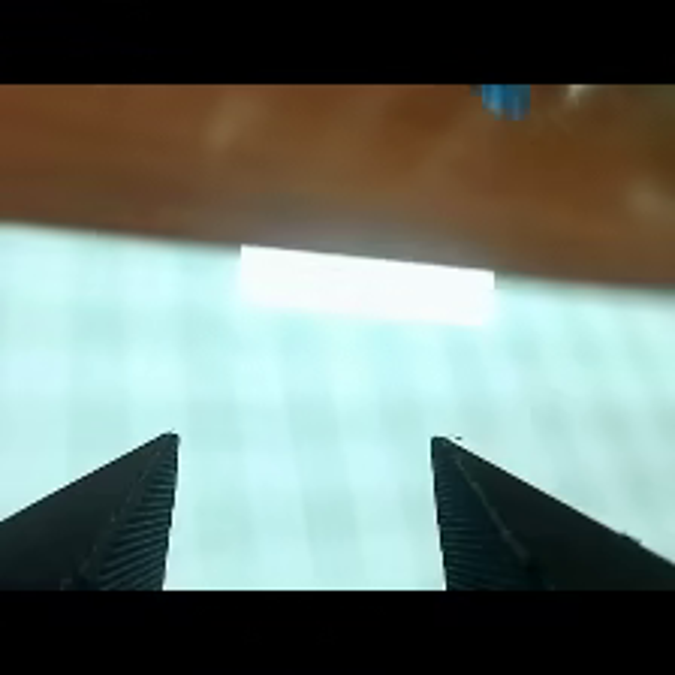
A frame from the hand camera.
1. Check which of the surface at (381, 552) and the surface at (577, 345) is farther from the camera.
The surface at (577, 345)
2. So how far is the surface at (381, 552) from the surface at (369, 173) in millimeters?
350 mm
3. Taking 600 mm as the threshold, is the surface at (200, 477) beyond it from the camera? Return a boolean.
False
4. In three-dimensional space, how far apart are the surface at (290, 561) and the surface at (577, 345) in millimeters?
368 mm
5. Calculate the distance from the surface at (200, 477) to the surface at (546, 275). (Unit: millimeters)
417 mm
6. Guess how far the surface at (290, 561) is from the lens. (Unit: millimeters)
469 mm
7. From the camera, how far is the surface at (546, 275) in millimeters?
710 mm
